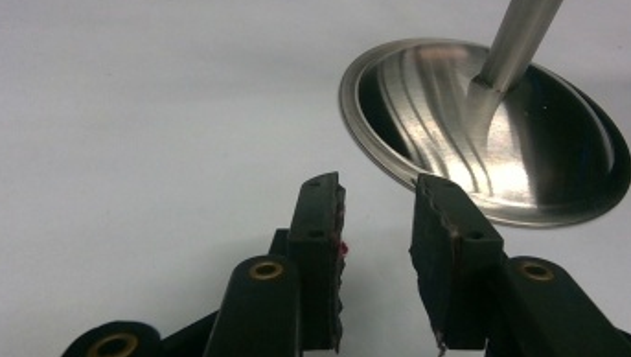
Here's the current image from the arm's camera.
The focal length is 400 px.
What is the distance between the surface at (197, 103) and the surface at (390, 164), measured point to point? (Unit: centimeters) 9.4cm
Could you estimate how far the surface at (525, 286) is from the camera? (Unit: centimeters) 6.4cm
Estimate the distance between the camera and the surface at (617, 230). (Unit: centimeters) 15.6cm
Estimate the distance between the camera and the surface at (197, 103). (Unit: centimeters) 19.1cm
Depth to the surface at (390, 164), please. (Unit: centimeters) 16.9cm
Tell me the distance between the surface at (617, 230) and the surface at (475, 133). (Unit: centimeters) 7.2cm
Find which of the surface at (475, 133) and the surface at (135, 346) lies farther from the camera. The surface at (475, 133)
